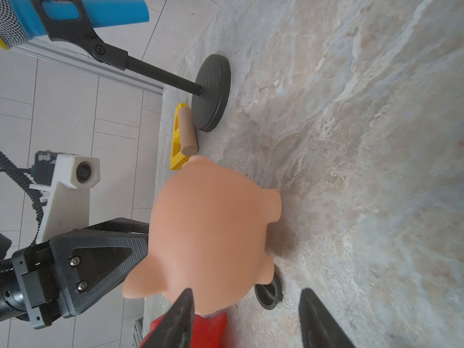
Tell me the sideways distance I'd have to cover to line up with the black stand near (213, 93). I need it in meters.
left: 0.054 meters

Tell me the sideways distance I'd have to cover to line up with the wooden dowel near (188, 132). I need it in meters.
left: 0.111 meters

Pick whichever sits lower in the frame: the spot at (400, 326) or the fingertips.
the spot at (400, 326)

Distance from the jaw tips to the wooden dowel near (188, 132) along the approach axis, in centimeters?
32.2 centimeters

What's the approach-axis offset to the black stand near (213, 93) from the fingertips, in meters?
0.282 meters

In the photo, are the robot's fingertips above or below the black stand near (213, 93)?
below

